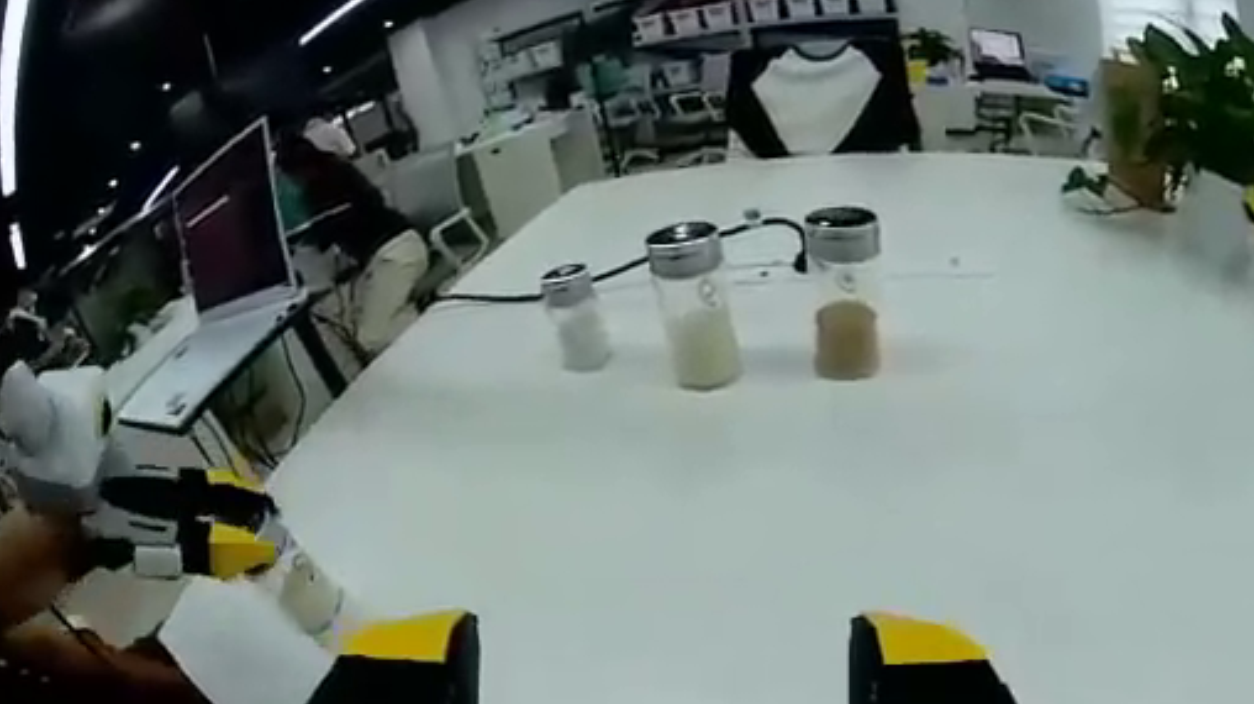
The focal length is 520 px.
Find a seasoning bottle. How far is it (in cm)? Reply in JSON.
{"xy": [682, 250], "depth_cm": 35.9}
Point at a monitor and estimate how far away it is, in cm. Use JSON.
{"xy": [228, 265], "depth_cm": 55.7}
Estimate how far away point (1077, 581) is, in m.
0.203
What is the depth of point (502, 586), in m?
0.298
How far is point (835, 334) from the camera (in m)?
0.381
